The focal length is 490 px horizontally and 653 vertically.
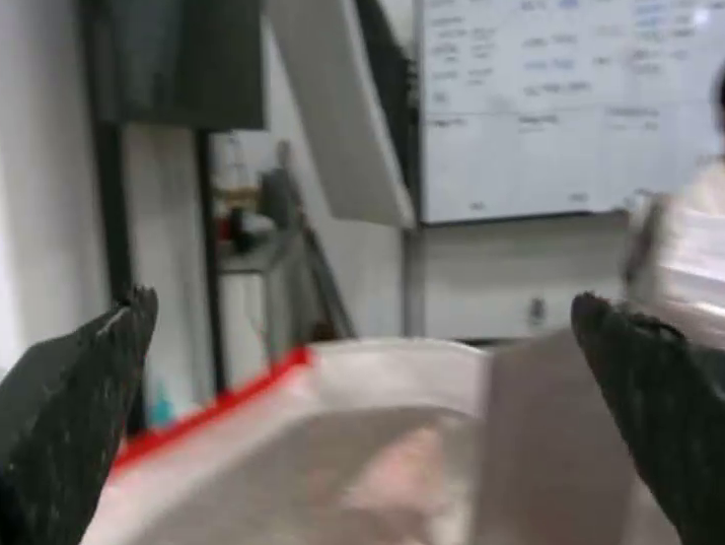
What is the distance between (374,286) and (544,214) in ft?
3.20

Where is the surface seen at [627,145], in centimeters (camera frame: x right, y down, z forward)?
(139.0, -49.9, 277.5)

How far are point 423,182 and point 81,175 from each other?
2046 millimetres

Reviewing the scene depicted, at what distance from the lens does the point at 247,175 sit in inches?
112.66

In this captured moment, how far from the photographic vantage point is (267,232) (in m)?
2.42

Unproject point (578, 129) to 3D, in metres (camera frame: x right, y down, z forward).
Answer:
(1.128, -0.561, 2.748)

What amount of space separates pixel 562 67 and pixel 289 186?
4.922ft

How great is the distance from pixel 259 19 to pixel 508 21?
1594mm

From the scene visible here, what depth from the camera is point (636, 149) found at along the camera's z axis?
278.1cm

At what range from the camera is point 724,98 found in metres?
1.76

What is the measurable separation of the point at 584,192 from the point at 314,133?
5.326 feet

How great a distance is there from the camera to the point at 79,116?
33.42 inches

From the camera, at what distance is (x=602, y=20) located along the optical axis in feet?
8.72

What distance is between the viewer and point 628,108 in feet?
8.98

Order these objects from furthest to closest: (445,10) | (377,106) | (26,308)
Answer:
1. (445,10)
2. (377,106)
3. (26,308)

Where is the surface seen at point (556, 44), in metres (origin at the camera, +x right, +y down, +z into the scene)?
(0.978, -0.870, 2.667)

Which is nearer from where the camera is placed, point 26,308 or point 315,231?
point 26,308

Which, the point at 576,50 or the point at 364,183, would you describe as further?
the point at 576,50

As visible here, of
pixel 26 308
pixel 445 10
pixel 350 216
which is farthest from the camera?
pixel 445 10

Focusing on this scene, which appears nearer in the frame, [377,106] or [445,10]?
[377,106]

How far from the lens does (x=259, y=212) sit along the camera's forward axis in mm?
2771

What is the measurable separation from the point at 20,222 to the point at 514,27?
8.117ft

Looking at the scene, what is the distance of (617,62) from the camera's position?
269.6cm
